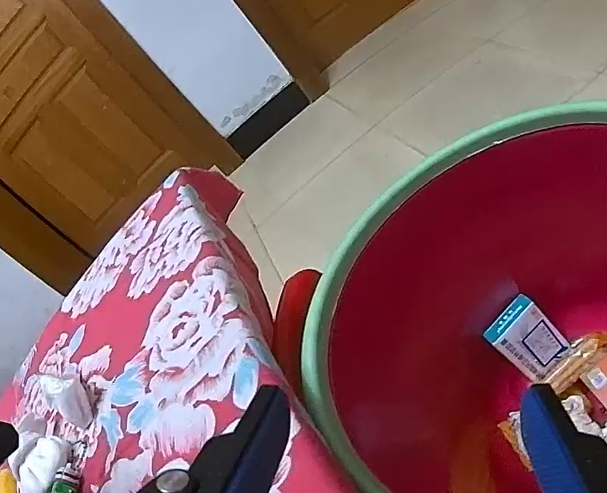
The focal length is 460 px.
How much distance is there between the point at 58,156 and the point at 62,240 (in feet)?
1.307

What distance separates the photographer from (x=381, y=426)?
0.861ft

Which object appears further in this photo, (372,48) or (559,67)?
(372,48)

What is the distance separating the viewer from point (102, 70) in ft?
5.385

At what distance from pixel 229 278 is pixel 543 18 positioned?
1.504 m

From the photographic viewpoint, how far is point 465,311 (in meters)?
0.342

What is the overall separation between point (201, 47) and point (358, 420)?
162.3 centimetres

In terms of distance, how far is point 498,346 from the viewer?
34.5 cm

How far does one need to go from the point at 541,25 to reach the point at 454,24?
1.347ft

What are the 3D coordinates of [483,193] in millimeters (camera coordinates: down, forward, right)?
(-37, 285, 118)

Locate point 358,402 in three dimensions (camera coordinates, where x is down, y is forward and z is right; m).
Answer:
(0.090, 0.253, 0.030)

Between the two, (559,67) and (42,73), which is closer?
(559,67)

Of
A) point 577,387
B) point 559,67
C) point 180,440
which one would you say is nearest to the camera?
point 180,440

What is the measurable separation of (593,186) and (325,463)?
0.229 m

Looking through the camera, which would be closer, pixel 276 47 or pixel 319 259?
pixel 319 259

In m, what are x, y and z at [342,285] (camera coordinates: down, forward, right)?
(0.023, 0.272, 0.023)

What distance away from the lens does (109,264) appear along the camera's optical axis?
0.466 m

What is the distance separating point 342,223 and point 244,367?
99.6 centimetres

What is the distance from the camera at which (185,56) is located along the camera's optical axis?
156.6 centimetres

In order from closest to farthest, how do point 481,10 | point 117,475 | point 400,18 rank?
point 117,475, point 481,10, point 400,18

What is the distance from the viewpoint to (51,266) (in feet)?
5.922

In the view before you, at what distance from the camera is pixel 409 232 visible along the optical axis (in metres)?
0.293

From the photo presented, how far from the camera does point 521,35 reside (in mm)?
1266
